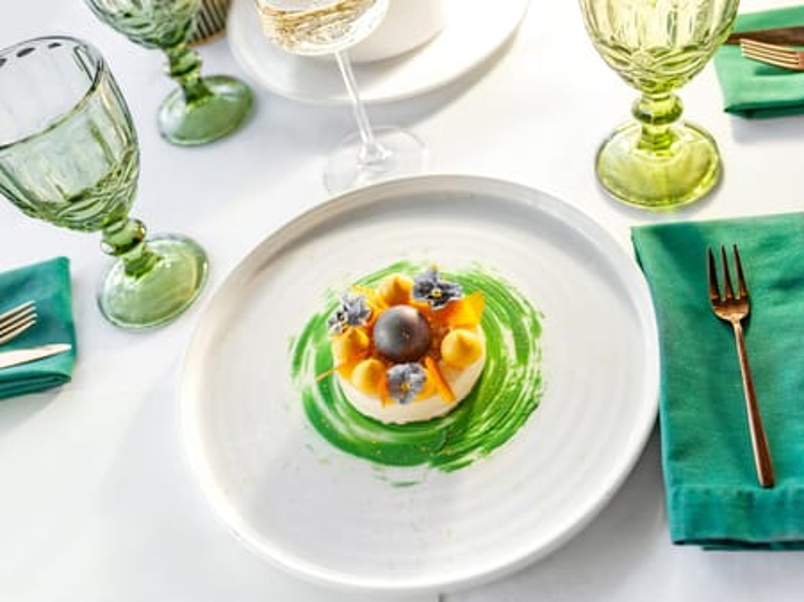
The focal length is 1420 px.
[request] Do you know how wide the gourmet dessert is? Tell me briefly.
[reply] Around 8.2 cm, I'd say.
[request] Do you know how wide the green sauce swirl is? Tell me briefly.
[reply] Around 13.8 cm, I'd say.
[request] Do you know how wide the chocolate sphere is? Tell me briefly.
[reply] Around 3.1 cm, I'd say.
[request] Do you know how wide the white ceramic plate near (437, 504) is? Tell me briefly.
[reply] Around 27.7 cm, I'd say.
